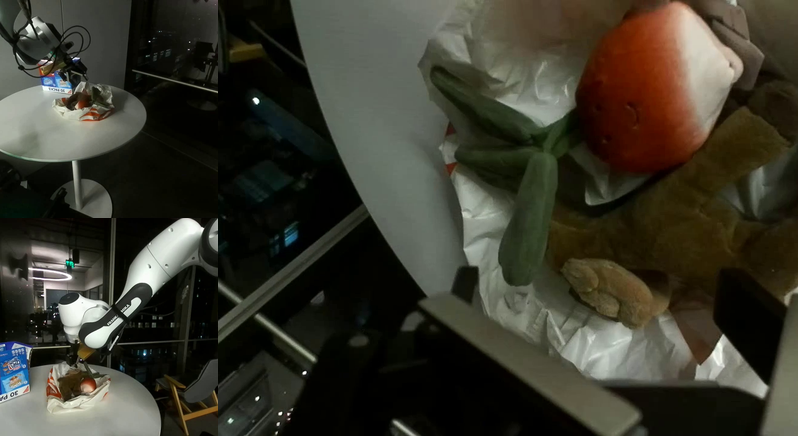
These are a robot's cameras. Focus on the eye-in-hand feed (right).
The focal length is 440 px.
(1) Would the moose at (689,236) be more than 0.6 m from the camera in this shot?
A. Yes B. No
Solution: B.
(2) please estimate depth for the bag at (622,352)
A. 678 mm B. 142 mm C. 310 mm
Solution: C.
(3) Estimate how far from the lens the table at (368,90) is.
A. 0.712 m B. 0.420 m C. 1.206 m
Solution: B.
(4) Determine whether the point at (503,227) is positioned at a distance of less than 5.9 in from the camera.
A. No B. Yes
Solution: A.
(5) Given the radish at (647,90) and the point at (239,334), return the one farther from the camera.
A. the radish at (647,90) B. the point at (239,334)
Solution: B.
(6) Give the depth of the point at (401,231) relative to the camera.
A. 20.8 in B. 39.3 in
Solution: A.
